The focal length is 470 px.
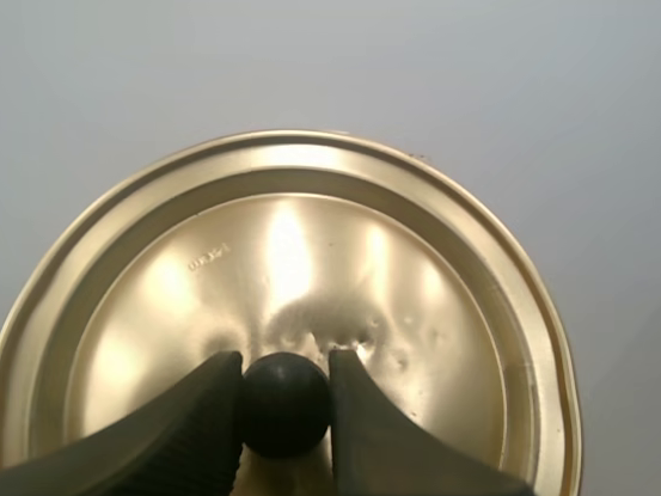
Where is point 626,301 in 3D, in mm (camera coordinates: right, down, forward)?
(265, 48, 409)

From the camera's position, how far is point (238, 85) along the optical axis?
36.5 cm

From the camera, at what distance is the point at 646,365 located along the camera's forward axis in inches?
16.75

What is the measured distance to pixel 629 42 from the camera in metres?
0.38

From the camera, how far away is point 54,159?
0.35 metres

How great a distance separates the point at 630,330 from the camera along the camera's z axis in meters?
0.41

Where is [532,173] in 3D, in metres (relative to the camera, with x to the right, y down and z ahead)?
(0.164, -0.060, 0.374)

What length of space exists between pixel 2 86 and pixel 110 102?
0.259 feet

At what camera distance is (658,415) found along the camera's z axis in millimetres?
439

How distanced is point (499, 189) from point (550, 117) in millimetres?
75

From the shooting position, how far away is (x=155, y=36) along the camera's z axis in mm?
367

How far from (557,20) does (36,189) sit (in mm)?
429

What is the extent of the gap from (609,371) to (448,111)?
0.28 metres

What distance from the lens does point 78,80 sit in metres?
0.36
